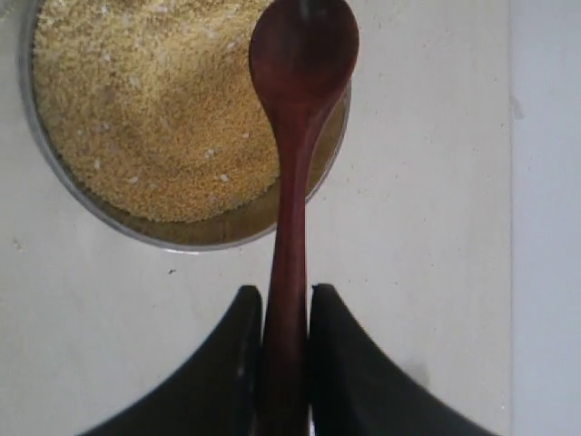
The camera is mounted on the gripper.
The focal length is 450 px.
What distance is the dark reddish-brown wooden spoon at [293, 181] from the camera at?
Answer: approx. 0.12 meters
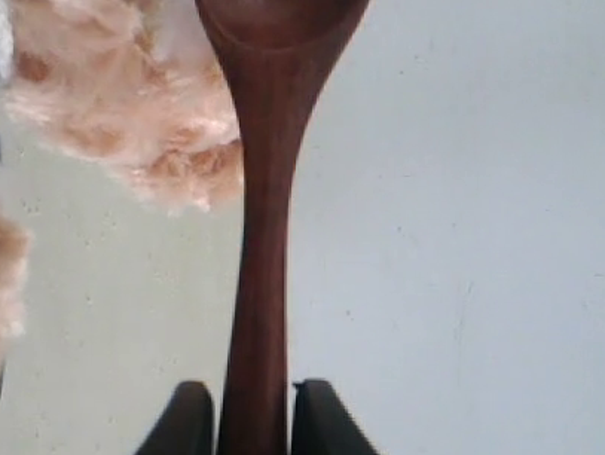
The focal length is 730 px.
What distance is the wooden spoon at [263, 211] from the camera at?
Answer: approx. 0.12 meters
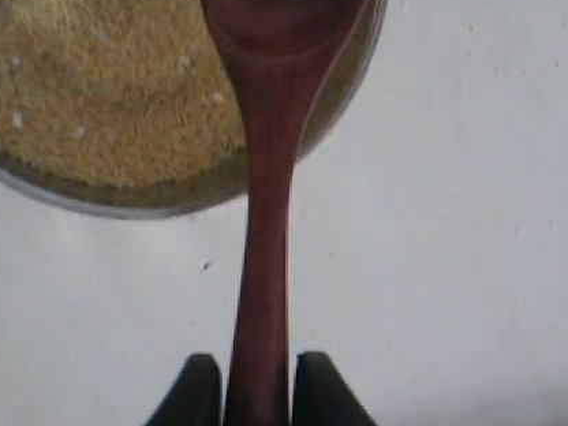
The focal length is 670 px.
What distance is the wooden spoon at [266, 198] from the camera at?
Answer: approx. 0.12 meters
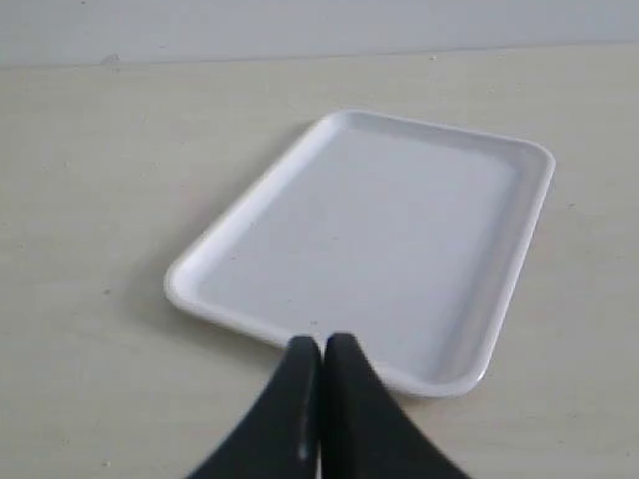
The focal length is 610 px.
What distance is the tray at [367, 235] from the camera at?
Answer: approx. 0.42 meters
